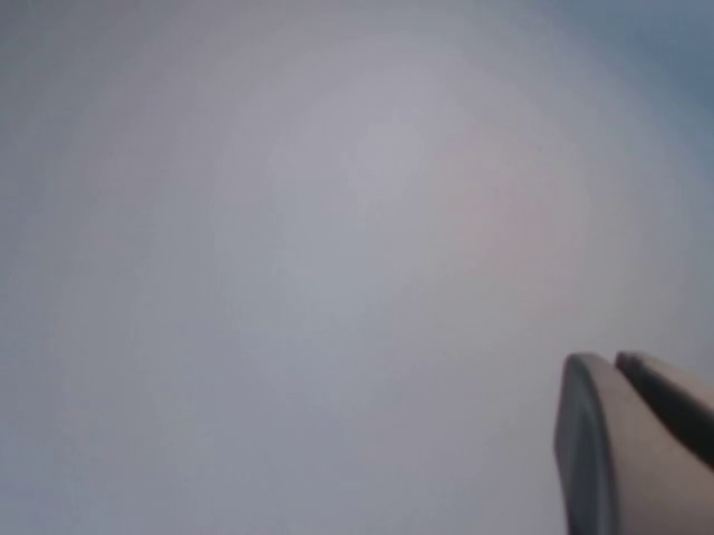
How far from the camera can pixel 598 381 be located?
0.322ft

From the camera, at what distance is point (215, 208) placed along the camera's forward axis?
0.75 metres

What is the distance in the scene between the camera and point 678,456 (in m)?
0.07

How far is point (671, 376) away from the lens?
0.330ft

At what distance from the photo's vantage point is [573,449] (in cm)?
11.0

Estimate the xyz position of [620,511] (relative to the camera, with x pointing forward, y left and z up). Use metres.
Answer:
(0.054, -0.021, -0.018)

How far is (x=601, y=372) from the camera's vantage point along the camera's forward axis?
0.336ft

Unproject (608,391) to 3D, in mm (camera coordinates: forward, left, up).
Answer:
(94, -35, -15)

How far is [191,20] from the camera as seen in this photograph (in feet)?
2.67

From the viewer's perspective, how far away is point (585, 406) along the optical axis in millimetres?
103

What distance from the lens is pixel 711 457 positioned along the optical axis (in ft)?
0.24
